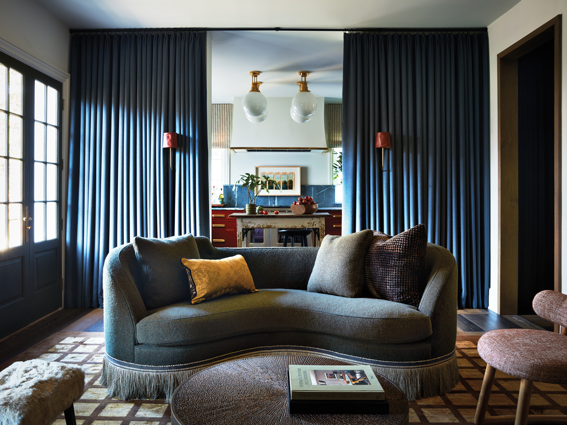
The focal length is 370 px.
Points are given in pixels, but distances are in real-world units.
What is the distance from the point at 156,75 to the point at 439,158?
9.71 ft

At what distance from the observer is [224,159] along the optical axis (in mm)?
6750

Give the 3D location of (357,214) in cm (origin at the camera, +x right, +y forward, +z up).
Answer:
(75, 374, -2)

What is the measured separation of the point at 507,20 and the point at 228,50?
9.22 ft

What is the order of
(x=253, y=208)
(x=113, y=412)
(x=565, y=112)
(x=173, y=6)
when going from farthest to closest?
(x=253, y=208) → (x=173, y=6) → (x=565, y=112) → (x=113, y=412)

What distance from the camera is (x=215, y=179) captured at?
22.2 ft

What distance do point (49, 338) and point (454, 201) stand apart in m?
3.75

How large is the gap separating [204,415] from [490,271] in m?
3.47

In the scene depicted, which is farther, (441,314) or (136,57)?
(136,57)

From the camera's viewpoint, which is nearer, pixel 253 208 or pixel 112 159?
pixel 112 159

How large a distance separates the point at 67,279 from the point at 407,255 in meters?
3.27

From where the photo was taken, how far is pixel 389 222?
375cm

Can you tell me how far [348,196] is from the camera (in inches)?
148

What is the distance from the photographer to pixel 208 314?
6.61ft

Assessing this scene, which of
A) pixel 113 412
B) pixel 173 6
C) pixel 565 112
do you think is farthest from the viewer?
pixel 173 6

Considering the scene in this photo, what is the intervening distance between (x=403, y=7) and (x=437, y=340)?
2.86 m

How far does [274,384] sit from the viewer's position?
52.6 inches

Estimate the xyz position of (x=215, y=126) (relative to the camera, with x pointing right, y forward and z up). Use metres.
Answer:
(-1.21, 6.62, 1.53)

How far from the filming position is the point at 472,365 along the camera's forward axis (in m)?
2.37

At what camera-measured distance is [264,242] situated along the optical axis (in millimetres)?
6110

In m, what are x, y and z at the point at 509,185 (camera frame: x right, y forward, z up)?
(2.14, 3.53, 0.26)

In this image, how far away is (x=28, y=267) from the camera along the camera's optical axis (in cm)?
318

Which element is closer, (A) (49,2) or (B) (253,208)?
(A) (49,2)
